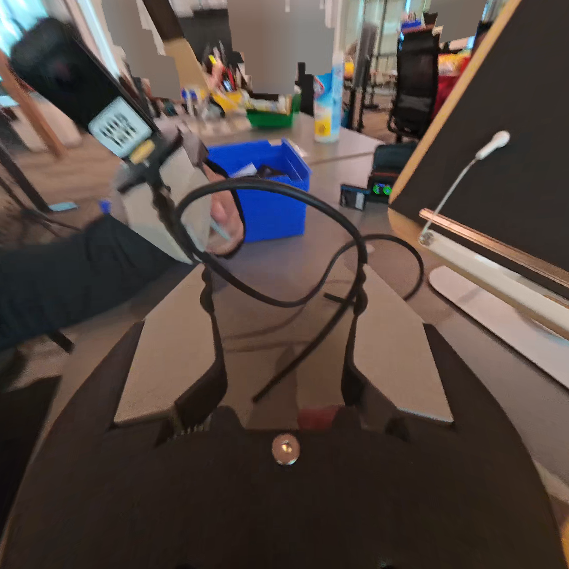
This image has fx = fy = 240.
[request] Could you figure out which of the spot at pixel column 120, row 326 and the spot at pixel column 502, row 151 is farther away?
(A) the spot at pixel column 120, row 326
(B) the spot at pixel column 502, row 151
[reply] (A)
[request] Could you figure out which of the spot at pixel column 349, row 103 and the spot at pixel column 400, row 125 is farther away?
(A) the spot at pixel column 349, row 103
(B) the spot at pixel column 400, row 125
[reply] (A)
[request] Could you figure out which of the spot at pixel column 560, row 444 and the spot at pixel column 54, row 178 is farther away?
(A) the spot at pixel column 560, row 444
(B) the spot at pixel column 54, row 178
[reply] (B)
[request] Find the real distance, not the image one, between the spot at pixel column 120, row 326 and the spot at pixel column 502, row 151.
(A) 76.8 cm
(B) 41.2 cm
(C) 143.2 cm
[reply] (B)
